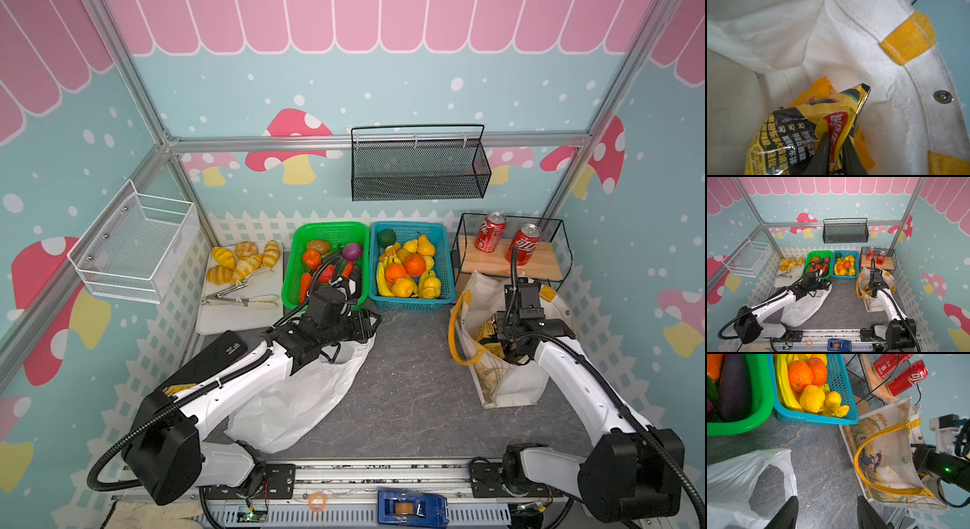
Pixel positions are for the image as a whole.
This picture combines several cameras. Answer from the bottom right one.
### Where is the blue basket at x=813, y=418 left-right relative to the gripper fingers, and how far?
27 millimetres left.

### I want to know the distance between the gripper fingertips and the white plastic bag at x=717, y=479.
198 millimetres.

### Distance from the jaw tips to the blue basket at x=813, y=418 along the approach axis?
166 millimetres.

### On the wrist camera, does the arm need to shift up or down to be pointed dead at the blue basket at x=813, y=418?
Up.

